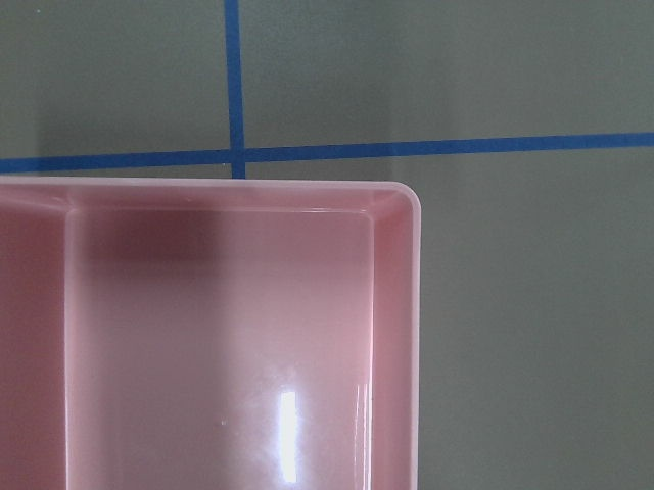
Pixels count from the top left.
the point at (211,382) z distance from camera (centimeters): 34.5
lens-to-point at (360,244) distance (centimeters): 34.5
the point at (613,412) z distance from camera (centimeters): 35.6
distance the point at (52,343) to the point at (423,468) (centimeters): 28.2
distance camera to the point at (52,343) (centimeters): 32.8
